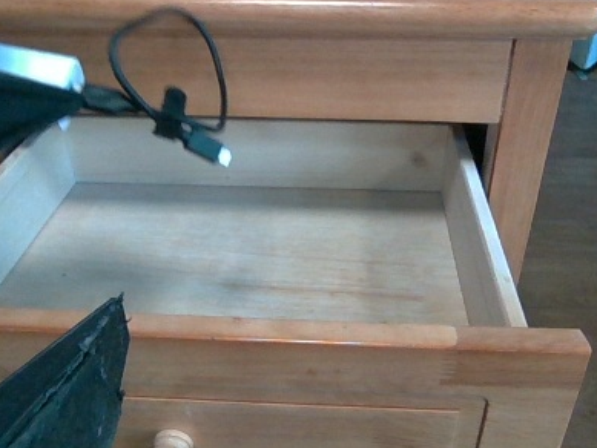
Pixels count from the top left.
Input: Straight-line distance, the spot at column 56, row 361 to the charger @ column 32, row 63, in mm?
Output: 244 millimetres
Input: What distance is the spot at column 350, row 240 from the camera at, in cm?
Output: 48.9 centimetres
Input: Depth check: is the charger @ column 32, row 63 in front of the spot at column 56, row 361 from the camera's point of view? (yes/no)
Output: no
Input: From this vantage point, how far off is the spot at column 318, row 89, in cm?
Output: 40.9 centimetres
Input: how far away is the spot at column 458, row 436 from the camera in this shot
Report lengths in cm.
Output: 29.1 centimetres
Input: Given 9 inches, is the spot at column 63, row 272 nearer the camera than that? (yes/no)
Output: no
